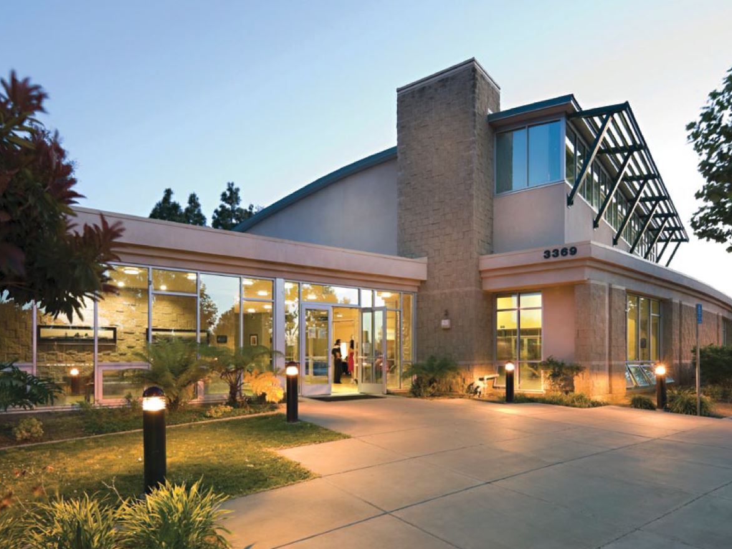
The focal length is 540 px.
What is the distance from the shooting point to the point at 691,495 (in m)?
5.88

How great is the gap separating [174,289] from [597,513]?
34.8ft

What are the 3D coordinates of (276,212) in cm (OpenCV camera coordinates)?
(-453, -313, 2735)

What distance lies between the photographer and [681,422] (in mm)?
10810

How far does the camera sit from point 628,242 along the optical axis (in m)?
30.0

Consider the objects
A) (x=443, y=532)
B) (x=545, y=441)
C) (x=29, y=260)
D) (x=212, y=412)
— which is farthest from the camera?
(x=212, y=412)

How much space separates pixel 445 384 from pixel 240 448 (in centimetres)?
876

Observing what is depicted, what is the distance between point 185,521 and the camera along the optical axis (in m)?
4.22

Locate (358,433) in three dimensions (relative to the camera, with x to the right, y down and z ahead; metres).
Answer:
(-0.12, 2.71, 9.18)

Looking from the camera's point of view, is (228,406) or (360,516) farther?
(228,406)

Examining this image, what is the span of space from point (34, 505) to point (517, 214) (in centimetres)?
1510

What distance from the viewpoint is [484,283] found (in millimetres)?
16967

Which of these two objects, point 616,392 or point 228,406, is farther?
point 616,392

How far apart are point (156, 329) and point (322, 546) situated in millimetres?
9516

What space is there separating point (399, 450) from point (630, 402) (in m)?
9.09

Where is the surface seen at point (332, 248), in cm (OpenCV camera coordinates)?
(-97, -76, 1562)

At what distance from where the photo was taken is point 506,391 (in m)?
14.4

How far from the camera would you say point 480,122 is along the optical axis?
1745 cm

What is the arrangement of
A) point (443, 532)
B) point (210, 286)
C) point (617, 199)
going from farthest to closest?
point (617, 199)
point (210, 286)
point (443, 532)

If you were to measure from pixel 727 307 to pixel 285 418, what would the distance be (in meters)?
30.5

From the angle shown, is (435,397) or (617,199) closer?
(435,397)

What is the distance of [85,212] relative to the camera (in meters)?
11.4

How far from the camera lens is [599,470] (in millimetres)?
6867
